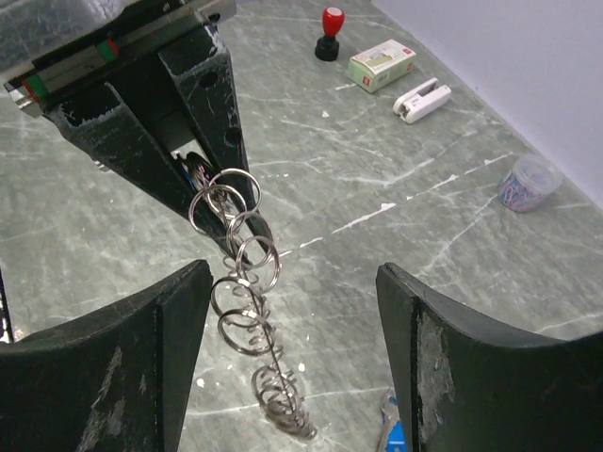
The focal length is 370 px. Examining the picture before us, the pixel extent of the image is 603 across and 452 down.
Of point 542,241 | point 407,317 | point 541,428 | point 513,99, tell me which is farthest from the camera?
point 513,99

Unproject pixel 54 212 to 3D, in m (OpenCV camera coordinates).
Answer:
(-0.285, -0.012, 0.411)

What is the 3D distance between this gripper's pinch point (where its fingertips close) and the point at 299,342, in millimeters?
244

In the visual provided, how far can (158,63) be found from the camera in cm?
12.8

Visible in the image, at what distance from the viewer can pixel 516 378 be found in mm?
51

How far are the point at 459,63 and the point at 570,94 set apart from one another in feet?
0.660

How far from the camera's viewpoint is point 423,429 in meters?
0.090

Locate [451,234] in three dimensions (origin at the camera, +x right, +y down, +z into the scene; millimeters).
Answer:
(181, 15, 468)

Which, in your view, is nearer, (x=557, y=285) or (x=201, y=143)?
(x=201, y=143)

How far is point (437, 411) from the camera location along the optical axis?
0.263 feet

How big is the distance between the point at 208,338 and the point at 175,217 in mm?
147

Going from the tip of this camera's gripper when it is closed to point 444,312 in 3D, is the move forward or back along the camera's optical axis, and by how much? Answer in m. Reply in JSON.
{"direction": "back", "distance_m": 0.061}

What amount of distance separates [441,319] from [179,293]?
73mm

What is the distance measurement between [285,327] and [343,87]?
1.321ft

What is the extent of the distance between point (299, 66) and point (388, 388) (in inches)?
19.71

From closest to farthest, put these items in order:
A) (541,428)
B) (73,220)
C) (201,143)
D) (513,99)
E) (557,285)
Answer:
(541,428) < (201,143) < (73,220) < (557,285) < (513,99)

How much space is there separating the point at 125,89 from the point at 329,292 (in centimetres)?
31.3

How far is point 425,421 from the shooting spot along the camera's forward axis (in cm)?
8.8

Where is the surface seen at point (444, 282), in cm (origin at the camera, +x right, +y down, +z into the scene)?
(15.8, 6.9, 43.0)

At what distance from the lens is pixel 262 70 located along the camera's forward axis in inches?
23.42

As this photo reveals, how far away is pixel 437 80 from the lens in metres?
0.597

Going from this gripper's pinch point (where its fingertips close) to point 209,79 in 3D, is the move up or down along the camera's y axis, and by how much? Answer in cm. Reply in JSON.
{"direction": "up", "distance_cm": 6.7}

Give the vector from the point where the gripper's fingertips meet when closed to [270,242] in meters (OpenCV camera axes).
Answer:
(-0.017, -0.006, 0.053)

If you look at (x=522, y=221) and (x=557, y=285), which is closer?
(x=557, y=285)

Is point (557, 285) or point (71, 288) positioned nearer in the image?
point (71, 288)

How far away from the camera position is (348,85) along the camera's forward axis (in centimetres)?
60.3

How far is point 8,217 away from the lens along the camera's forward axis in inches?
15.77
